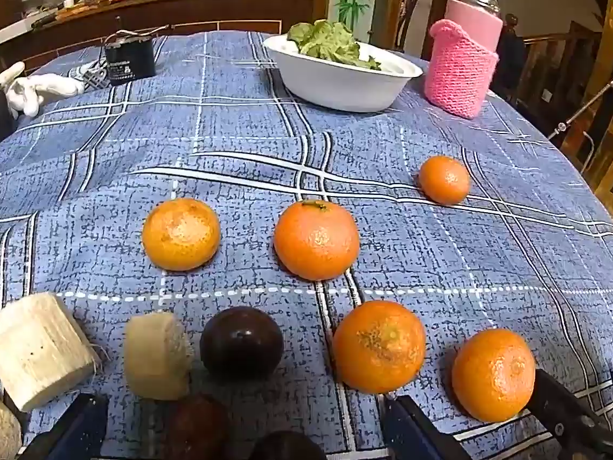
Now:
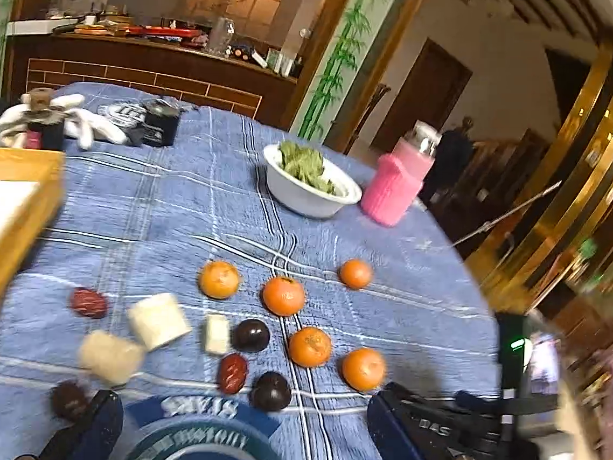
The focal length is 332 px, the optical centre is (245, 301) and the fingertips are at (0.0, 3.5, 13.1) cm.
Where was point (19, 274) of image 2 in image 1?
out of view
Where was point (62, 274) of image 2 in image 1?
out of view
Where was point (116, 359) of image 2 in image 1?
out of view
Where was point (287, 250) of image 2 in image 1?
[318, 160]
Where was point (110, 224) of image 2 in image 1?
[41, 195]
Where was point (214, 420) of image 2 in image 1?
out of view
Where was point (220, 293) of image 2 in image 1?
[177, 259]
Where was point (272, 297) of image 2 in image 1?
[288, 244]
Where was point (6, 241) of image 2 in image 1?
out of view
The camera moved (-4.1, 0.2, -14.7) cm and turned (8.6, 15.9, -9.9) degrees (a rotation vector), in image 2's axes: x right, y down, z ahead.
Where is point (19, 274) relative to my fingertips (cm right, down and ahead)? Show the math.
Same point in image 1: out of view, so can't triangulate
Depth ≈ 20.4 cm
Right of the camera ≈ -16.7 cm
Down from the camera ≈ -2.0 cm
Offset = (right, down, depth) − fingertips = (-16.7, -2.0, 20.4) − (0.0, 3.5, 13.1) = (-16.7, -5.5, 7.3) cm
Between the fingers? no
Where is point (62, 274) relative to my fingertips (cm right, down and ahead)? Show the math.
Same point in image 1: out of view, so can't triangulate
Depth ≈ 23.0 cm
Right of the camera ≈ -14.2 cm
Down from the camera ≈ -2.1 cm
Offset = (right, down, depth) − fingertips = (-14.2, -2.1, 23.0) − (0.0, 3.5, 13.1) = (-14.2, -5.6, 9.9) cm
Between the fingers? no
